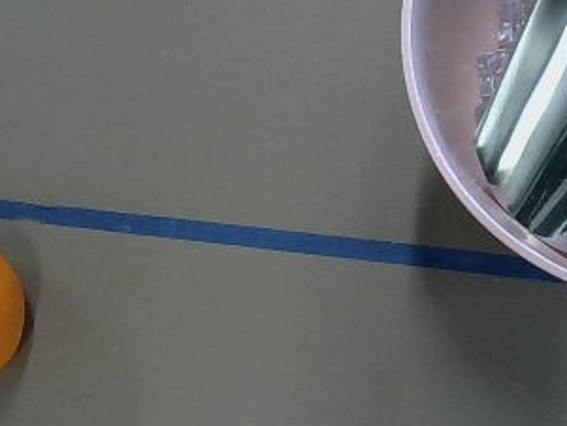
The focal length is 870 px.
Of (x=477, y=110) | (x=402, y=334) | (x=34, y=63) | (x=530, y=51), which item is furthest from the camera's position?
(x=34, y=63)

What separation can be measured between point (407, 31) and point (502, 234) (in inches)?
3.21

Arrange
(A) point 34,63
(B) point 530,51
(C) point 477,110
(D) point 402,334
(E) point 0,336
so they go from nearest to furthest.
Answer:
(B) point 530,51 < (C) point 477,110 < (D) point 402,334 < (E) point 0,336 < (A) point 34,63

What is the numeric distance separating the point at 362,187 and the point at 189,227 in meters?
0.088

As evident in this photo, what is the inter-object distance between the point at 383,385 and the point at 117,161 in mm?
175

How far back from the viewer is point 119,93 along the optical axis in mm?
458

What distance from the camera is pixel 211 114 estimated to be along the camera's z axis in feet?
1.445

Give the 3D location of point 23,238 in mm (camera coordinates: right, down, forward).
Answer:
(-130, 14, 460)

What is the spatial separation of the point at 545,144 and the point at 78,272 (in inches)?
9.59

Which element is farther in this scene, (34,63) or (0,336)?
(34,63)

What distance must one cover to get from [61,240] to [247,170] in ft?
0.336

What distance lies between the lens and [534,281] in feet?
1.238

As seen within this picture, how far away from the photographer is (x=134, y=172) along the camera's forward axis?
1.468 feet

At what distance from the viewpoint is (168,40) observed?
0.455m

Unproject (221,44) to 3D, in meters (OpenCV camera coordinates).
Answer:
(-0.030, -0.083, 0.446)

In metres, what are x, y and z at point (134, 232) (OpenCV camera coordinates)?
(-0.073, 0.010, 0.441)

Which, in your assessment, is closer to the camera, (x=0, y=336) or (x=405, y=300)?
(x=405, y=300)

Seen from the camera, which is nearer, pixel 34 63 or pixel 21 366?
pixel 21 366

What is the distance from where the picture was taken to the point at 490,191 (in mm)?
323

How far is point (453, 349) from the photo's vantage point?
1.256ft

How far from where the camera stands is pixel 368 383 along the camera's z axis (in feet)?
1.285

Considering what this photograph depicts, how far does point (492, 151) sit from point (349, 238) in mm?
103

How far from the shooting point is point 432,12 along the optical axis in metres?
0.331
